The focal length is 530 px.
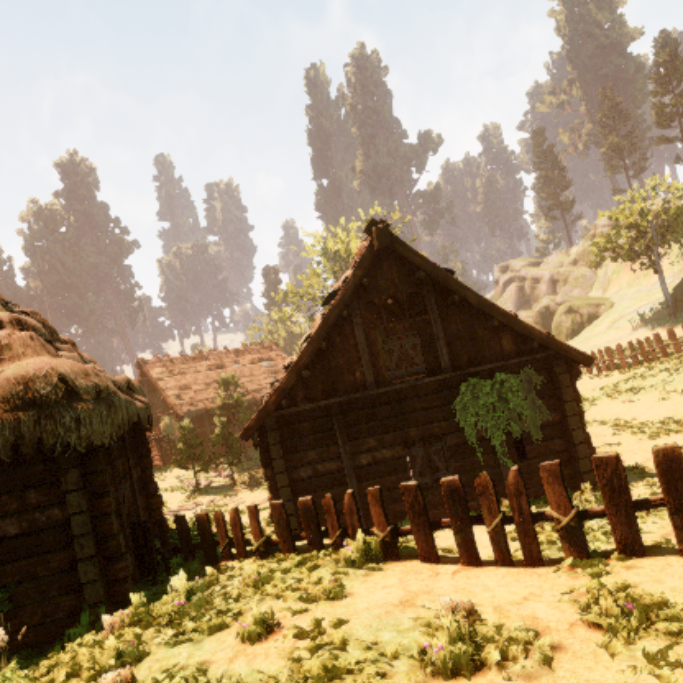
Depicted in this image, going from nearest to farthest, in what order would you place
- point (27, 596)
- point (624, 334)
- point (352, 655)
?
1. point (352, 655)
2. point (27, 596)
3. point (624, 334)

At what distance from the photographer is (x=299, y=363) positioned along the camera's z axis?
13562 mm

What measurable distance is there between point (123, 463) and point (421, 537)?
7443 millimetres

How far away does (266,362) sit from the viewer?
1686 inches

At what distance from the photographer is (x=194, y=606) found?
21.5 feet

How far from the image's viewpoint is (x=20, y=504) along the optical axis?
26.8 ft

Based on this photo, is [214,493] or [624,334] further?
[624,334]

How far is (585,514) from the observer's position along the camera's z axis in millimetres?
6448

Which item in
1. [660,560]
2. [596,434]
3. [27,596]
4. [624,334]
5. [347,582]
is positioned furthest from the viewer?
[624,334]

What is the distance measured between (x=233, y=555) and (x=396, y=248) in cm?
850

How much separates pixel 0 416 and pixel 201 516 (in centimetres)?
385

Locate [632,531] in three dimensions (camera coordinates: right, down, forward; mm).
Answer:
(3352, 2217, 6166)

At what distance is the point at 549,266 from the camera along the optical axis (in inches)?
2687

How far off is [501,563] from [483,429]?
727 centimetres

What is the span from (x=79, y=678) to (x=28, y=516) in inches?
148

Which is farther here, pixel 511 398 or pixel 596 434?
pixel 596 434

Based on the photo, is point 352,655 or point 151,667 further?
point 151,667

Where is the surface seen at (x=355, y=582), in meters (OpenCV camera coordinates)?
(0.18, 3.23, 6.85)

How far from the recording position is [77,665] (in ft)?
18.7

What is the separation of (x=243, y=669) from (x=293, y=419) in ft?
28.3

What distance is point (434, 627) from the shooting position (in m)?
5.24

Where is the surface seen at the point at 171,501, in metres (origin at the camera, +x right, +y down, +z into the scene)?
(-8.13, 7.70, 24.18)

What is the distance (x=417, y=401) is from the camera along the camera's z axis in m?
13.9
